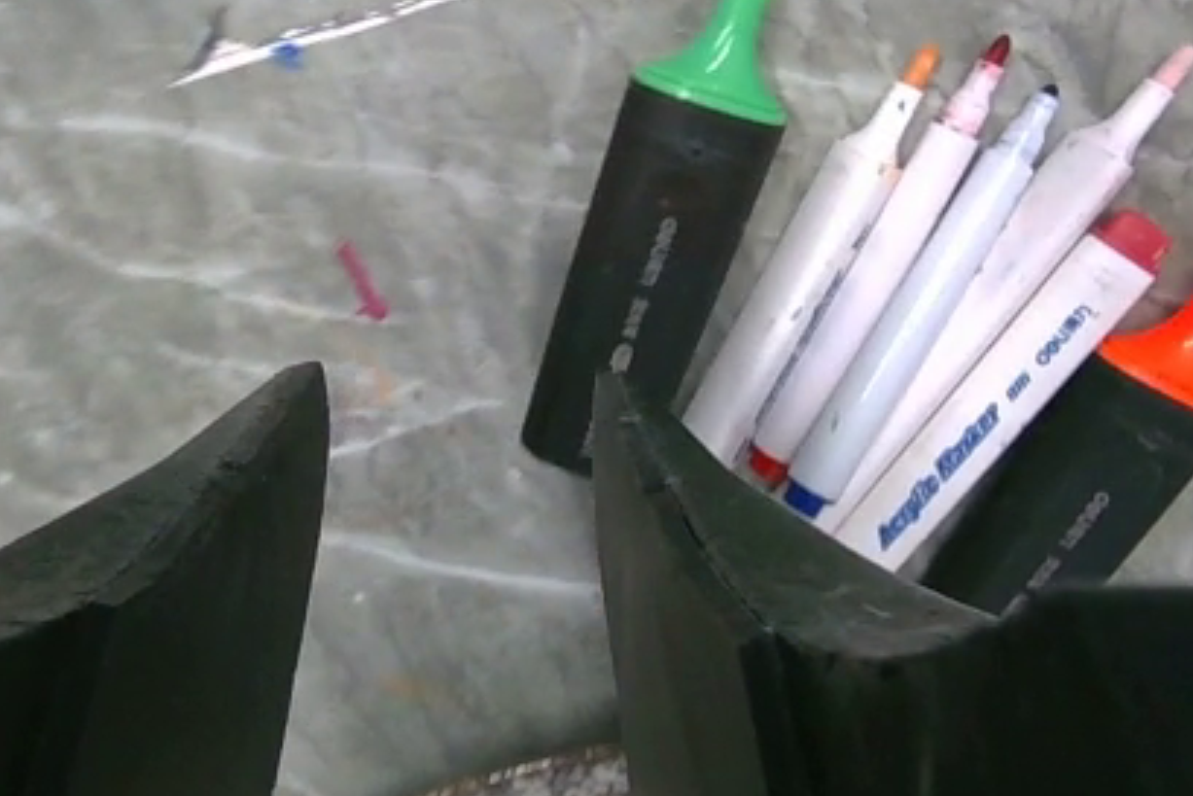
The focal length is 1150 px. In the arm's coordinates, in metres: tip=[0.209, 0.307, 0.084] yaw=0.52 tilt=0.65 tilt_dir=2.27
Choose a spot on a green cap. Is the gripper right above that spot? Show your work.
Green cap: pixel (716, 71)
Where the gripper would land: (520, 266)
Error right in the picture ≈ 0.034 m
Error up in the picture ≈ 0.038 m
Picture right, in the arm's axes = (cos(yaw), sin(yaw)) = (cos(0.52), sin(0.52)) = (0.868, 0.497)
Picture up, in the arm's axes = (-sin(yaw), cos(yaw)) = (-0.497, 0.868)
Move = error right × picture right + error up × picture up = 0.034 × (0.868, 0.497) + 0.038 × (-0.497, 0.868) = (0.011, 0.050) m
New position = tip + move = (0.209, 0.307) + (0.011, 0.050) = (0.220, 0.357) m
Length of the move = √(0.011² + 0.050²) = 0.051 m
Lined up (within 0.02 m)? 0.051 ≥ 0.02, so no
